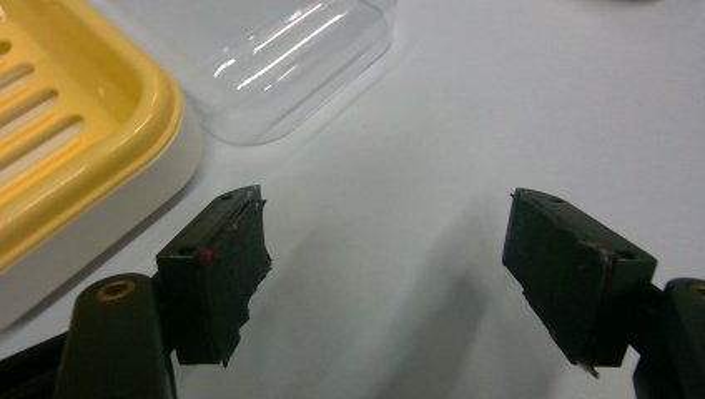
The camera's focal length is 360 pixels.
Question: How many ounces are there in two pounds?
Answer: There are 32 ounces in two pounds.

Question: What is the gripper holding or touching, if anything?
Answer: The gripper isn't holding anything; its fingers are open and the space between them is empty.

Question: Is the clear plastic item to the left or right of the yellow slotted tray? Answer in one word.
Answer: Right

Question: Order the point at (x=220, y=201) and the point at (x=286, y=290) by distance to the camera: which is closest? Reply in plain English.
Answer: The point at (x=220, y=201), by the look of it.

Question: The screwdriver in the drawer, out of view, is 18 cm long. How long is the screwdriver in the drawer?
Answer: The screwdriver in the drawer is 18 cm long.

Question: Give me the depth of the point at (x=501, y=82). Reply in plain English.
Answer: I'd say 5.9 inches.

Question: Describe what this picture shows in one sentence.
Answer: Two dark gripper fingers are open above a plain white surface, with a yellow and white slotted tray and a clear plastic container near the top left.

Question: Depth-wise, the point at (x=597, y=271) or the yellow soap dish at (x=75, y=132): which comes first? Reply in plain English.
Answer: The point at (x=597, y=271) is closest.

